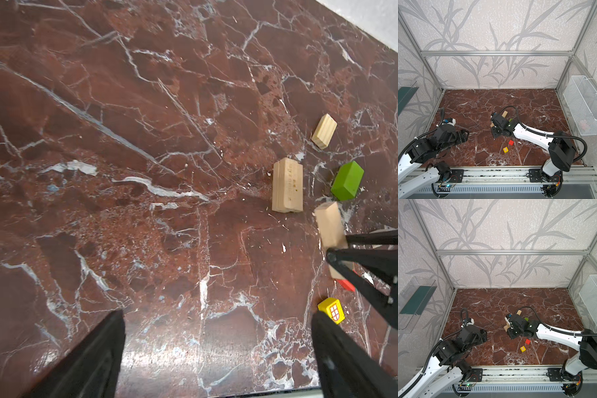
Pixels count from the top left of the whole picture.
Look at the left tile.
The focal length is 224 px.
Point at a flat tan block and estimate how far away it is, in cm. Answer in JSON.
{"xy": [287, 187], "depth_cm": 34.1}
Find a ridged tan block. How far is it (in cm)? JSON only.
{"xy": [323, 131], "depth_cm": 41.5}
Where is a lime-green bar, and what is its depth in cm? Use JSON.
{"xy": [347, 181], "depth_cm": 39.4}
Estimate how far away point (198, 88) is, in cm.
34.8
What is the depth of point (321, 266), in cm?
37.4
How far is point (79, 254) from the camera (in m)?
0.251
